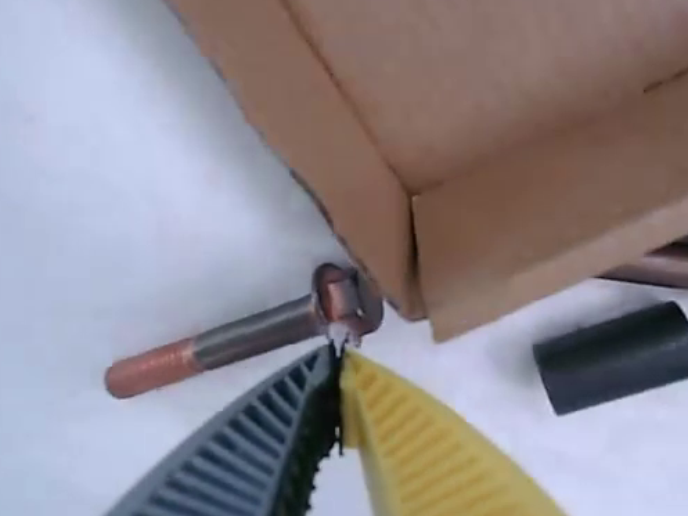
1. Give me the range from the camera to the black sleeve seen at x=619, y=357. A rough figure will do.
0.15 m
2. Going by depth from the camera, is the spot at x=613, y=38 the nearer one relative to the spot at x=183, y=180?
yes
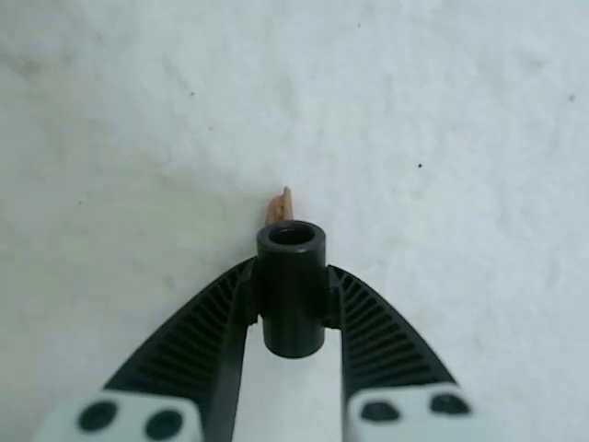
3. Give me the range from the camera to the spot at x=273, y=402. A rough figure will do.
0.14 m
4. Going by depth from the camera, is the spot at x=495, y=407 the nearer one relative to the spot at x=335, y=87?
no
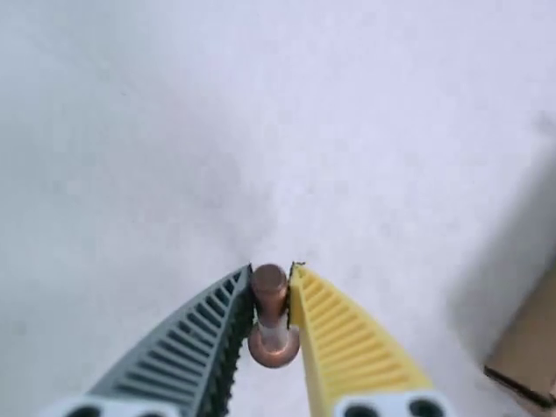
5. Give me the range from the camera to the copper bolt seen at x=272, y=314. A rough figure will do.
0.12 m
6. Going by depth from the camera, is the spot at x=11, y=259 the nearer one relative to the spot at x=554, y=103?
yes
